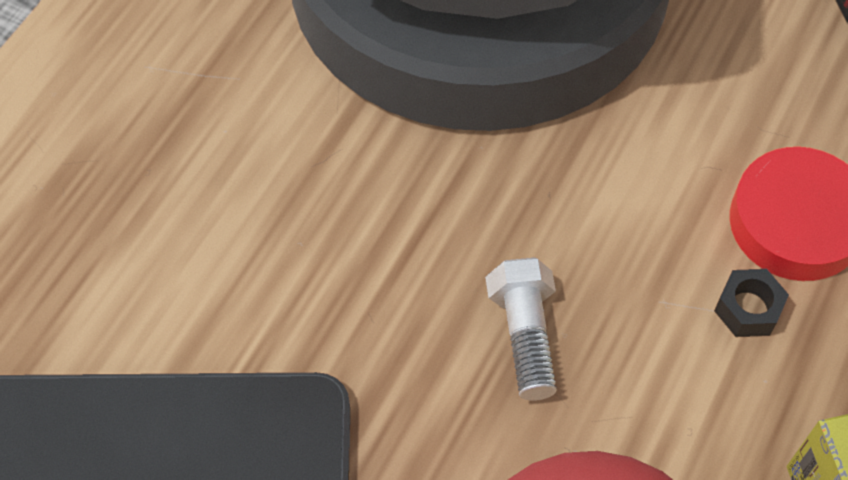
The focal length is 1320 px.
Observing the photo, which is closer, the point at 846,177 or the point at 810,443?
the point at 810,443

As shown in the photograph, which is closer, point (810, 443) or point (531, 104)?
point (810, 443)

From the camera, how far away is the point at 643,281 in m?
0.433

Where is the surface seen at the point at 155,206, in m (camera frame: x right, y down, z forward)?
(-0.091, -0.011, 0.448)

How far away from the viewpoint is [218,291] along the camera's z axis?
43.2cm

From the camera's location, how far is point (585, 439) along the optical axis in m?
0.407

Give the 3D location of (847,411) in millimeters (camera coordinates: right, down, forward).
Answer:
(132, 53, 411)

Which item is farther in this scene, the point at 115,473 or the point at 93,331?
the point at 93,331

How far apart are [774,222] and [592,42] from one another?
8.4 cm

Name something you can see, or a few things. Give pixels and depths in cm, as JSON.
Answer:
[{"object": "nut", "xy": [757, 287], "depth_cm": 42.6}]

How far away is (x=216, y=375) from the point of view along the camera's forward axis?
1.342 ft

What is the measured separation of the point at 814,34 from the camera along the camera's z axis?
0.481 m

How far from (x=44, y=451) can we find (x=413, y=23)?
7.12 inches

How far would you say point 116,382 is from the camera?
16.06 inches

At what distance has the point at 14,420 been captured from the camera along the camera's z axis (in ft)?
1.319

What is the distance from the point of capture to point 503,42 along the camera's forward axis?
437 millimetres

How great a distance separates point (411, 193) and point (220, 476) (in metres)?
0.118

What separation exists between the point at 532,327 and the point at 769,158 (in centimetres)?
10.3
